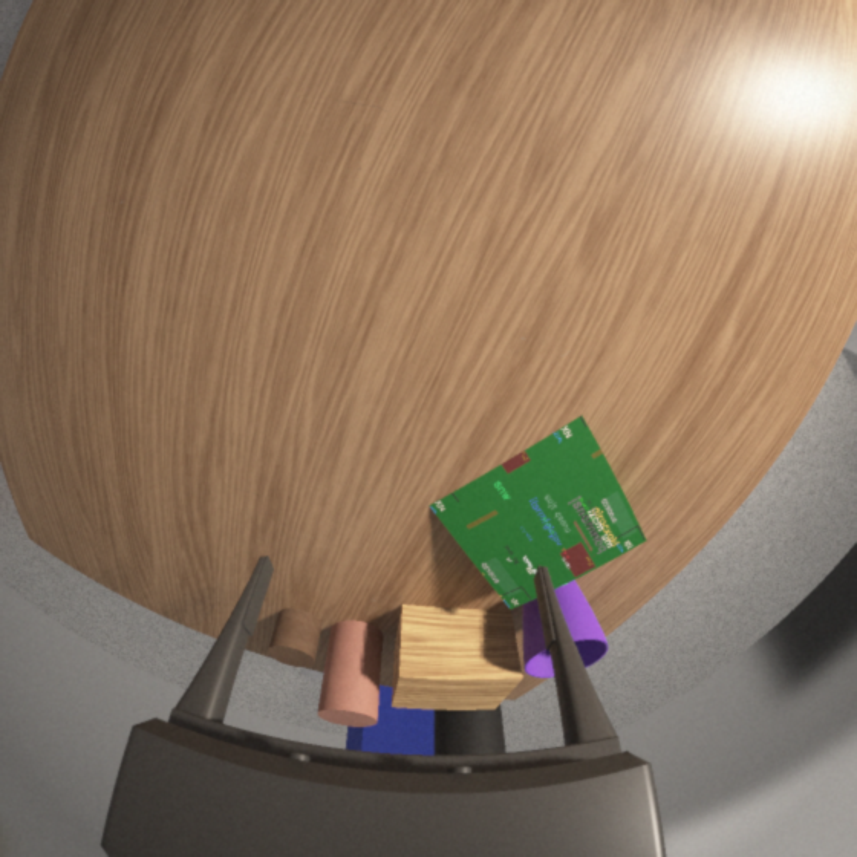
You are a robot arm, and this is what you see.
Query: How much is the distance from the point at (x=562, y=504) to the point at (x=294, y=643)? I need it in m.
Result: 0.237 meters
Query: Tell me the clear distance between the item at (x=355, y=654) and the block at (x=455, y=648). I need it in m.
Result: 0.012 meters
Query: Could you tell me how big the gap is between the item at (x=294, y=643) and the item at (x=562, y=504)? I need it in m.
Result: 0.163 meters
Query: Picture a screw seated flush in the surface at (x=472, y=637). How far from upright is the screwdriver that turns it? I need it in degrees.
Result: 90 deg
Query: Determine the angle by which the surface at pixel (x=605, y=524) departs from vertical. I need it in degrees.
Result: 74 deg
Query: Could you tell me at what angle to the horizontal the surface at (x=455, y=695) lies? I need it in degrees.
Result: 0 deg
